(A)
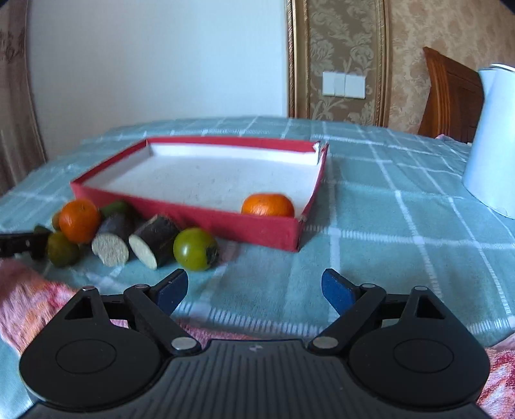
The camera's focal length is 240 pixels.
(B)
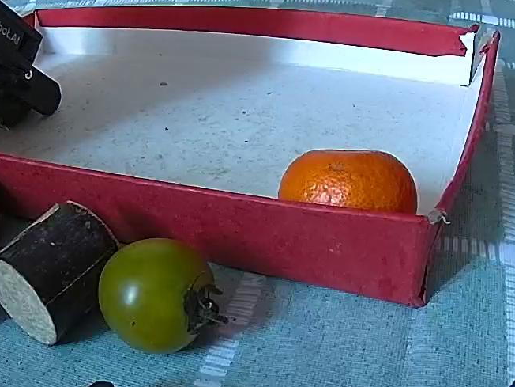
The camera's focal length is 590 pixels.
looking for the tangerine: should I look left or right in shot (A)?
left
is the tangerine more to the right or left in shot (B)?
right
